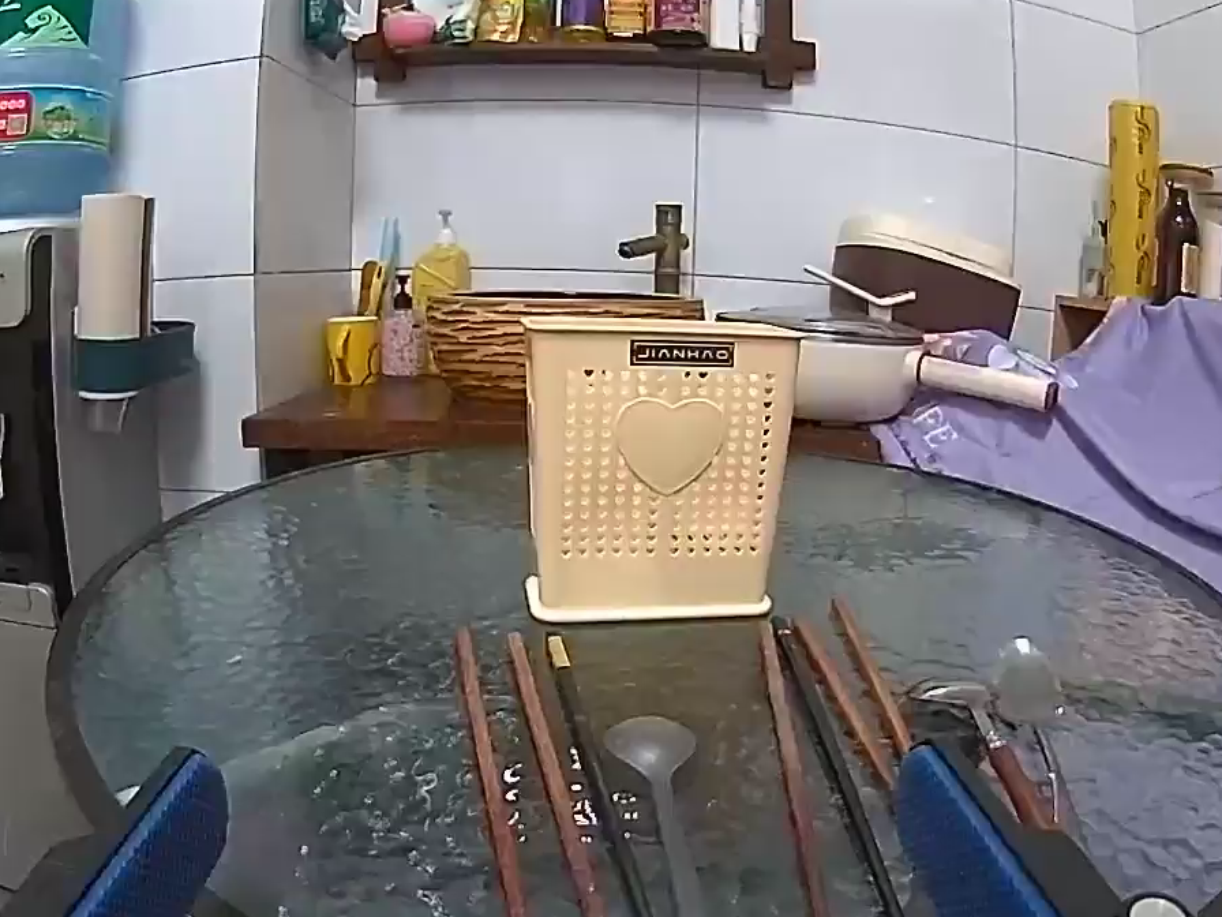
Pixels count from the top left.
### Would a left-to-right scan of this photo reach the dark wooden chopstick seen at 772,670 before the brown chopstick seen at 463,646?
no

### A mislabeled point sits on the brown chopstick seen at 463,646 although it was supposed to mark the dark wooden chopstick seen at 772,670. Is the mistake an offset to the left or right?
left

